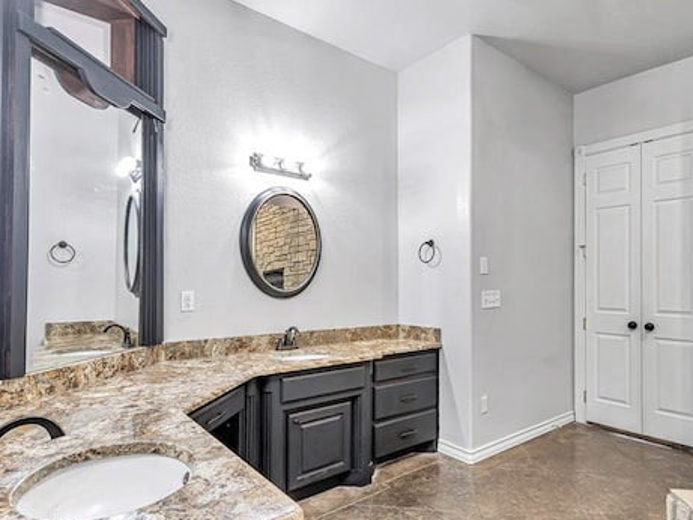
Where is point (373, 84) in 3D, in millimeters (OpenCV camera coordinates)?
(221, -1350, 3632)

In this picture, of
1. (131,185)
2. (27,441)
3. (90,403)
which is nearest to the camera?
(27,441)

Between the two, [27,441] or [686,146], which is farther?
[686,146]

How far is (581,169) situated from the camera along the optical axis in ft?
12.8

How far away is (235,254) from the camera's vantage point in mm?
2882

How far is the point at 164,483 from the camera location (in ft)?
4.08

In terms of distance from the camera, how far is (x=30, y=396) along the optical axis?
5.88ft

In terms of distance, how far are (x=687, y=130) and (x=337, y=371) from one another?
10.1 feet

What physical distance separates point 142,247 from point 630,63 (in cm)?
364

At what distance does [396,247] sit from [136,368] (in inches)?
80.0

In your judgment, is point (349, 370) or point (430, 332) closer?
point (349, 370)

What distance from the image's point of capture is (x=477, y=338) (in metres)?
3.12

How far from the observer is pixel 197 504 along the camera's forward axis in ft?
3.02

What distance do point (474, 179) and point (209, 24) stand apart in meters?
1.89

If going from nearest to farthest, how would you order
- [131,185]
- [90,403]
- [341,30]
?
[90,403]
[131,185]
[341,30]

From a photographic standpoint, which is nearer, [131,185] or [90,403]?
[90,403]

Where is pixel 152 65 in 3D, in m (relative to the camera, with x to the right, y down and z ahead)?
(-1.01, -1.02, 2.56)

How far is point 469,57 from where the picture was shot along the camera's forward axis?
3155mm

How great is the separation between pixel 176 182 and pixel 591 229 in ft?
10.7

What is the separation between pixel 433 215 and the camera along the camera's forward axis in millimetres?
3391

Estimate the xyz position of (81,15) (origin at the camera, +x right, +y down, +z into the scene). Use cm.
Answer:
(-116, -107, 219)

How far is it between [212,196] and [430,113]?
1.71 m

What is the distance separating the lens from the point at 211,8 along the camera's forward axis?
9.28ft
